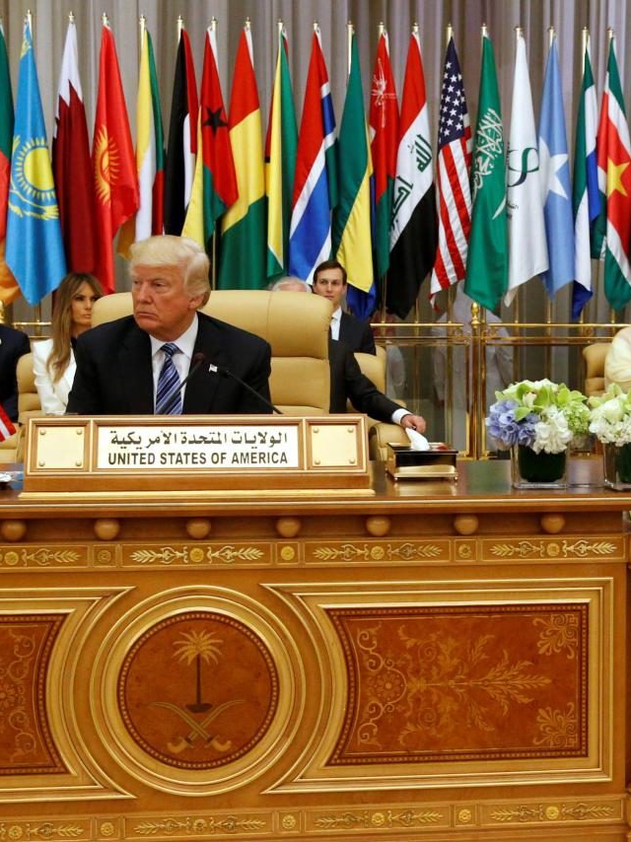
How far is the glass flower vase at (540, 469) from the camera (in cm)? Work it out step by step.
Opposite edges: (513, 467), (567, 467)
Physical size ~ 11.3 cm
Size in the image = 567 - 513 = 54 px
Focal length ~ 1280 px
Distance = focal length * physical size / size in the image = 1280 * 11.3 / 54 = 267.9 cm
